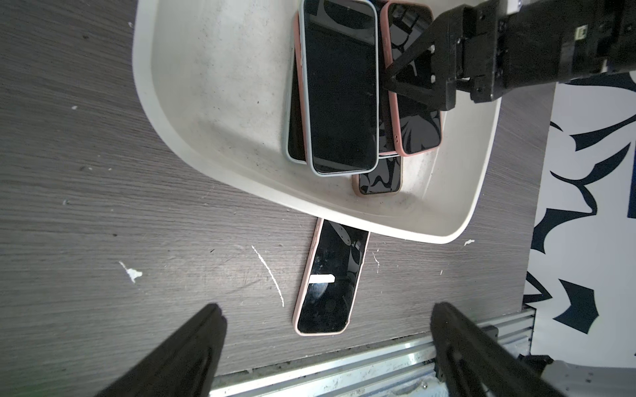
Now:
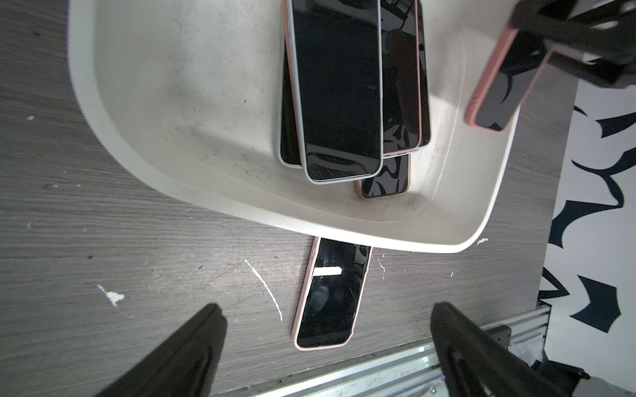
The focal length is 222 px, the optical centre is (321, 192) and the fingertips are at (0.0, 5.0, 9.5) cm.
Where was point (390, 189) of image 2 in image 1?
[384, 189]
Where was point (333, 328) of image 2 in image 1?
[331, 315]
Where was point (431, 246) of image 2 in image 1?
[421, 235]
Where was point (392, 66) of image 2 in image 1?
[386, 80]
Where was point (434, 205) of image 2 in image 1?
[424, 204]
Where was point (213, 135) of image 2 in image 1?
[229, 130]
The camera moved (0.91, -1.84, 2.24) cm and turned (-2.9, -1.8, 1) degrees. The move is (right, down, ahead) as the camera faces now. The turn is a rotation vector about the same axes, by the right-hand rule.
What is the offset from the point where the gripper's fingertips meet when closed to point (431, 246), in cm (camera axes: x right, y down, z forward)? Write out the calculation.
In image 1: (421, 235)
Lens distortion: small
With the camera's turn undone = (421, 235) rotated by (2.9, 1.8, -1) degrees = (429, 222)
Disparity in y = 222 - 246 = -24 px
Pixels from centre = 222 - 192 = 30 px
Depth = (focal length * move down - pixels from centre * move ahead) / disparity = (222 * (-1.84) - 30 * 2.24) / (-24) = (-408.48 - 67.2) / (-24) = -475.68 / (-24) = 19.8 cm
Right of the camera ≈ 9.8 cm
Down from the camera ≈ 4.5 cm
From the fingertips = (right, down, depth) - fingertips = (9.8, 4.5, 19.8) - (0.0, 5.0, 9.5) = (9.8, -0.5, 10.3) cm
Between the fingers? no
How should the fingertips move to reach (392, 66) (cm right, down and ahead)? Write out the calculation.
In image 1: (386, 80)
Lens distortion: small
With the camera's turn undone = (386, 80) rotated by (2.9, 1.8, -1) degrees = (393, 63)
Disparity in y = 63 - 66 = -3 px, too small to triangulate
Estimated depth ≈ 21.6 cm
Right of the camera ≈ 6.9 cm
Down from the camera ≈ -11.5 cm
From the fingertips = (right, down, depth) - fingertips = (6.9, -11.5, 21.6) - (0.0, 5.0, 9.5) = (6.9, -16.5, 12.1) cm
Between the fingers? no
